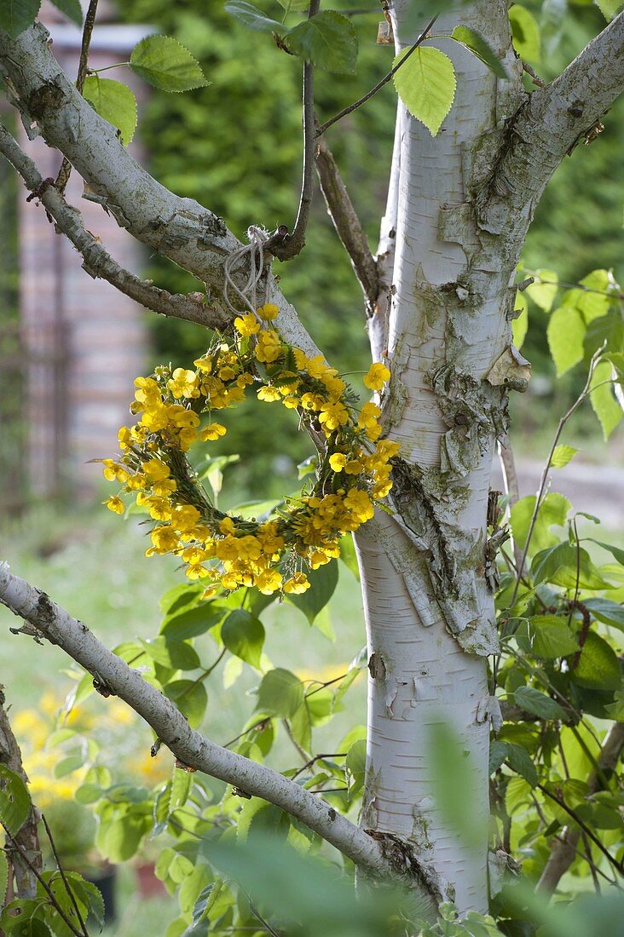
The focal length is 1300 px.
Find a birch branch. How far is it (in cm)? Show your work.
Position in the image: (346, 223)
Endpoints: (318, 140), (374, 306)
Apparent size = sqrt((374 - 318)^2 + (306 - 140)^2) = 175 px
True size ≈ 15.8 cm
Distance = focal length * true size / apparent size = 1300 * 15.8 / 175 = 117.4 cm
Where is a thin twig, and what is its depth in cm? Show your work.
Position in the image: (547, 470)
Endpoints: (510, 606), (602, 347)
Apparent size = sqrt((602 - 510)^2 + (606 - 347)^2) = 275 px
True size ≈ 25.2 cm
Distance = focal length * true size / apparent size = 1300 * 25.2 / 275 = 119.1 cm
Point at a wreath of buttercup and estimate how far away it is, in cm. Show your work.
Position in the image: (297, 516)
Endpoints: (108, 479), (395, 443)
Apparent size = sqrt((395 - 108)^2 + (479 - 443)^2) = 289 px
True size ≈ 22.6 cm
Distance = focal length * true size / apparent size = 1300 * 22.6 / 289 = 101.7 cm
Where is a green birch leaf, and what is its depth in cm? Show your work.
Position in the image: (426, 85)
Endpoints: (418, 46), (435, 135)
Apparent size = sqrt((435 - 418)^2 + (135 - 46)^2) = 91 px
True size ≈ 6.6 cm
Distance = focal length * true size / apparent size = 1300 * 6.6 / 91 = 94.3 cm
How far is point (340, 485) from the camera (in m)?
1.014
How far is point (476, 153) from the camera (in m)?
1.056
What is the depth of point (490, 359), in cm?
108.4
